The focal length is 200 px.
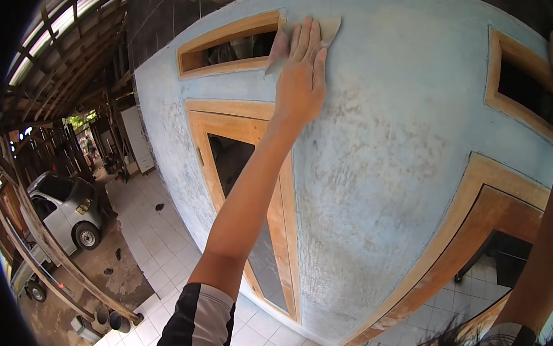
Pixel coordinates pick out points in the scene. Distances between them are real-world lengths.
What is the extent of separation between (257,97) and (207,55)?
0.433 m

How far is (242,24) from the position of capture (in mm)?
343

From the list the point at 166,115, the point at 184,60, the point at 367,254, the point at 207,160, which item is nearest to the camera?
the point at 367,254

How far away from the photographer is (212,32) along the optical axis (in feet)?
1.344

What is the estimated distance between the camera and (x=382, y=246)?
38.0 cm

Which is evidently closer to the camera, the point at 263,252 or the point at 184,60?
the point at 184,60

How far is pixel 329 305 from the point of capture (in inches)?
27.86

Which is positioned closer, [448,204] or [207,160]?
[448,204]

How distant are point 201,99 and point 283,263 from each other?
0.681 metres

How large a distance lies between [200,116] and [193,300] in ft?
1.795

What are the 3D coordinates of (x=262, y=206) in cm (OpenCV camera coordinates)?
(-2.2, 5.3, 31.4)

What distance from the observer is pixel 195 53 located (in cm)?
56.5

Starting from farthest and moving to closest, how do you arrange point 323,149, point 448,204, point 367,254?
point 367,254, point 323,149, point 448,204

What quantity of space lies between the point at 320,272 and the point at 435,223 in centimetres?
43.7

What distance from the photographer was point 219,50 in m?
0.622

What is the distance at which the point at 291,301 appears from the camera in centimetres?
99.0

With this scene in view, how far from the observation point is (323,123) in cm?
34.5

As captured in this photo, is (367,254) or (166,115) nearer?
(367,254)

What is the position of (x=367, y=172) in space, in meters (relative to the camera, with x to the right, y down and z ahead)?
(0.162, -0.002, 0.329)

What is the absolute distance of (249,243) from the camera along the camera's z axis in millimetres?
326

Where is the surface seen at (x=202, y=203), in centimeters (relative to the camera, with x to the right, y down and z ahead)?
(-41.3, 16.6, 104.4)

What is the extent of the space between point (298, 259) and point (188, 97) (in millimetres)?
691

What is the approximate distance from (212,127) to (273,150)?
14.92 inches
